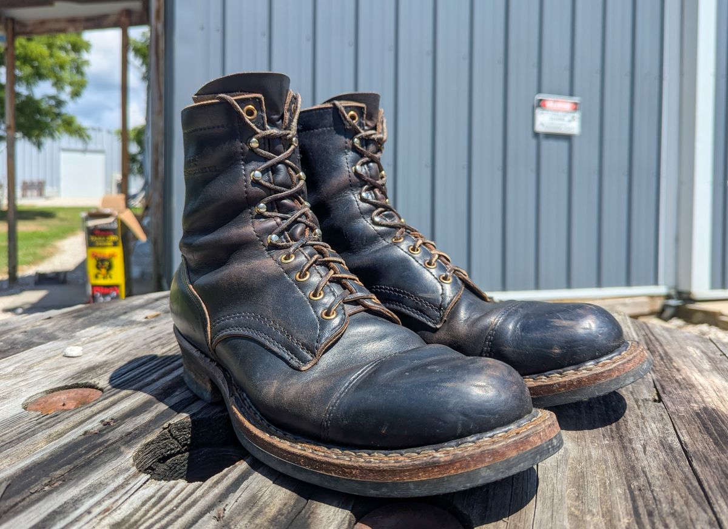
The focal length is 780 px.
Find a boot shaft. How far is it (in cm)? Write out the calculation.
Pixel: (257, 229)
Opposite edges: (222, 77), (292, 366)
Span in pixels = √((292 - 222)² + (366 - 77)²) = 297 px
Actual span ≈ 20.5 cm
Depth = focal length · actual span / span in pixels = 780 · 20.5 / 297 = 53.8 cm
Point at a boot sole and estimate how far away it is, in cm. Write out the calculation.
Pixel: (370, 462)
Opposite edges: (186, 383), (553, 453)
Span in pixels = √((553 - 186)² + (453 - 383)²) = 374 px
Actual span ≈ 20.6 cm
Depth = focal length · actual span / span in pixels = 780 · 20.6 / 374 = 43.0 cm
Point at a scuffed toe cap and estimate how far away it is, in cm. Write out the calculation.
Pixel: (425, 400)
Opposite edges: (326, 415), (525, 387)
Span in pixels = √((525 - 326)² + (415 - 387)²) = 201 px
Actual span ≈ 11.3 cm
Depth = focal length · actual span / span in pixels = 780 · 11.3 / 201 = 43.9 cm
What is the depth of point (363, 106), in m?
0.631
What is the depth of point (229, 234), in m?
0.542
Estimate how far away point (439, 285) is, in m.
0.600
